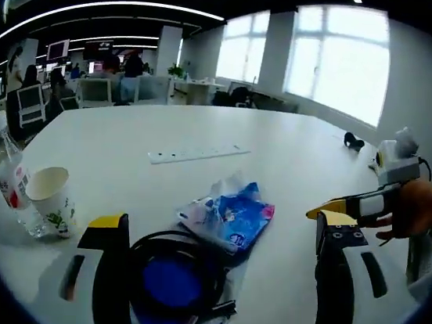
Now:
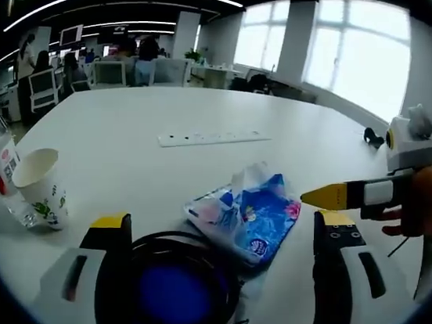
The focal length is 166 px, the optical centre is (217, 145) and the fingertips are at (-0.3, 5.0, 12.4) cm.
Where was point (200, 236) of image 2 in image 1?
[190, 234]
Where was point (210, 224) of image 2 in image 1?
[197, 223]
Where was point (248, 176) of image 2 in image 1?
[226, 185]
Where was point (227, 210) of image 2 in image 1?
[209, 210]
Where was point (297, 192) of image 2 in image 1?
[271, 198]
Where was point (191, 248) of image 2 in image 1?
[183, 244]
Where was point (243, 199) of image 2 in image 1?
[222, 202]
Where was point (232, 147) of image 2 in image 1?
[214, 161]
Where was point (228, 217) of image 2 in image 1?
[210, 216]
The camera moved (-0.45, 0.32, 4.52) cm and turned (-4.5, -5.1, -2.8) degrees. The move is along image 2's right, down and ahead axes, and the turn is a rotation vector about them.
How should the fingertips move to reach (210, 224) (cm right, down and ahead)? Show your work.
In image 1: (197, 223)
Lens distortion: too large to triangulate
Depth ≈ 13.7 cm
Right of the camera ≈ -0.6 cm
Down from the camera ≈ 7.0 cm
From the fingertips = (right, down, depth) − fingertips = (-0.6, 7.0, 13.7) − (-0.3, 5.0, 12.4) = (-0.3, 2.0, 1.3) cm
Between the fingers? no
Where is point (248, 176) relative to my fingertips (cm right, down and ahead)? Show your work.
In image 1: (226, 185)
Lens distortion: small
Corrected for the turn = (226, 185) rotated by (4.5, 5.1, 2.8) degrees = (239, 172)
Disparity in x = 239 − 248 = -9 px, too small to triangulate
Depth ≈ 19.8 cm
Right of the camera = (x − centre x) × depth ÷ focal length = (248 − 217) × 19.8 ÷ 166 = 3.7 cm
Down from the camera = (y − centre y) × depth ÷ focal length = (176 − 145) × 19.8 ÷ 166 = 3.7 cm
From the fingertips = (right, down, depth) − fingertips = (3.7, 3.7, 19.8) − (-0.3, 5.0, 12.4) = (4.0, -1.3, 7.4) cm
Between the fingers? no
